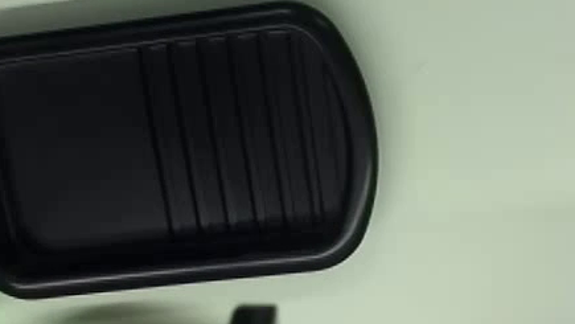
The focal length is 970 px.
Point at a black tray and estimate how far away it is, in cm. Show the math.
Pixel: (159, 143)
Edges: (141, 21), (167, 283)
Apparent size = sqrt((167 - 141)**2 + (283 - 21)**2) = 263 px
Physical size ~ 15.1 cm
Distance = focal length * physical size / apparent size = 970 * 15.1 / 263 = 55.7 cm
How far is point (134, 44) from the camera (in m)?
0.541
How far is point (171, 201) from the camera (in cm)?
57.9
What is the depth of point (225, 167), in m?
0.570
